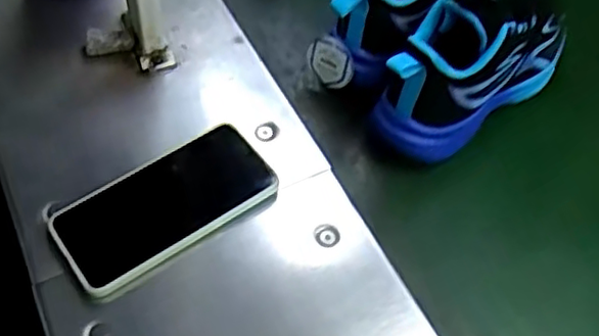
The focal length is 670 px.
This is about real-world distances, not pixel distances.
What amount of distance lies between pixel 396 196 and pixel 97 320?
25.6 centimetres

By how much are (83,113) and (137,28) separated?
0.301ft

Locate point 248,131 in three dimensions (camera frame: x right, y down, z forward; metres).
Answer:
(-0.042, -0.030, 0.553)

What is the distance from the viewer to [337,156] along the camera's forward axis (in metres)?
0.584

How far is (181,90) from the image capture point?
58.2cm

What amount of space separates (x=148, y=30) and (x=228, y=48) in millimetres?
79

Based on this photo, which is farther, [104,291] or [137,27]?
[137,27]

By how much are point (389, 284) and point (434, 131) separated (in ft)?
0.437

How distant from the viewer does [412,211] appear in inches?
21.91

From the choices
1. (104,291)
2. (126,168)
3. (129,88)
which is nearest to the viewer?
(104,291)

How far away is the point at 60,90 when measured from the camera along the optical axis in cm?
57.5

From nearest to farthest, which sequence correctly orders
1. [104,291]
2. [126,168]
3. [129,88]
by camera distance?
1. [104,291]
2. [126,168]
3. [129,88]

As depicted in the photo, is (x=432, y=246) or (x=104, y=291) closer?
(x=104, y=291)

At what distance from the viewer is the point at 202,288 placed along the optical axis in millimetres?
477

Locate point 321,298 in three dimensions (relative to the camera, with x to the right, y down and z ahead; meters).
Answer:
(0.016, 0.095, 0.488)

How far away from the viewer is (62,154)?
1.698ft

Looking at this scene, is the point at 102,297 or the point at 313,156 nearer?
the point at 102,297

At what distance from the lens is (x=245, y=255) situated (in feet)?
1.614

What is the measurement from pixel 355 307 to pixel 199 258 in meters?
0.119

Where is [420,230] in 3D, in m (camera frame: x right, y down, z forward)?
(0.098, 0.051, 0.550)

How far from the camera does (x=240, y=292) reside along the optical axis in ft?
1.566

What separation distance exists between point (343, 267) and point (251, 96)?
172 millimetres

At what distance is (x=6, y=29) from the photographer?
67.0 centimetres
